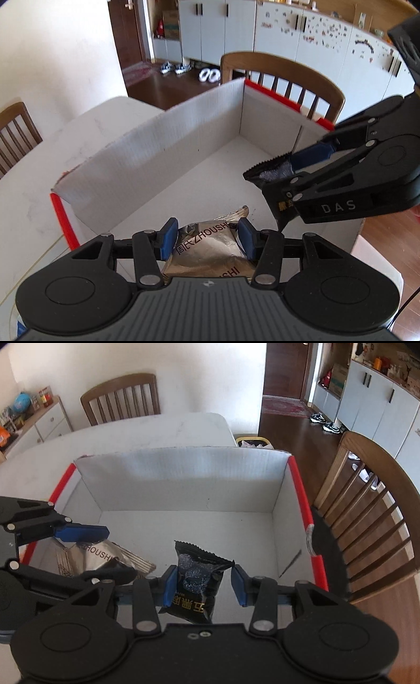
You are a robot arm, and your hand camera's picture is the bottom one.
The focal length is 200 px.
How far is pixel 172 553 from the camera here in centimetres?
25.3

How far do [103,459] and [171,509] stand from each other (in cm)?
12.3

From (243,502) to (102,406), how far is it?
1138mm

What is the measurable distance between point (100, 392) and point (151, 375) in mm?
314

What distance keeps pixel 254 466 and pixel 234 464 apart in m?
0.024

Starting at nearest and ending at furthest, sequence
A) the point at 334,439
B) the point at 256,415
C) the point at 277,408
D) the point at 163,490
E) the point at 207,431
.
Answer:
the point at 163,490, the point at 207,431, the point at 256,415, the point at 334,439, the point at 277,408

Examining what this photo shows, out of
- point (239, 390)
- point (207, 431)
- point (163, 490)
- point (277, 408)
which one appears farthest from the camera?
point (277, 408)

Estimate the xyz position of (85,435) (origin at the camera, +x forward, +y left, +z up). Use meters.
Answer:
(0.477, 0.373, 0.242)

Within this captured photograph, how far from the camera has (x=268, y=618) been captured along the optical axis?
0.195 feet

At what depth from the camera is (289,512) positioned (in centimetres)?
20.3

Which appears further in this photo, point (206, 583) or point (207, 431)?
point (207, 431)

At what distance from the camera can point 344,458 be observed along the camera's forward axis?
50.6 cm

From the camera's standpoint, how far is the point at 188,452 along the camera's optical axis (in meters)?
0.211

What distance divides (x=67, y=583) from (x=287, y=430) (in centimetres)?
224.2

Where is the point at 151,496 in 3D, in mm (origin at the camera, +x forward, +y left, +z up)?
(270, 81, 24)

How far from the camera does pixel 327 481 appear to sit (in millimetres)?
600

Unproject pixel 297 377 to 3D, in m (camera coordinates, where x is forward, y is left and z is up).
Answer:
(2.163, -1.283, 1.993)

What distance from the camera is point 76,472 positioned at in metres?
0.220

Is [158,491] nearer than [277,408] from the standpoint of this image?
Yes

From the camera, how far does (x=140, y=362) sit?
0.816 m

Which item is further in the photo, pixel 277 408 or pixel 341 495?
pixel 277 408

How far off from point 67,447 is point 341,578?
0.954m

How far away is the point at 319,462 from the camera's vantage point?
5.211 ft
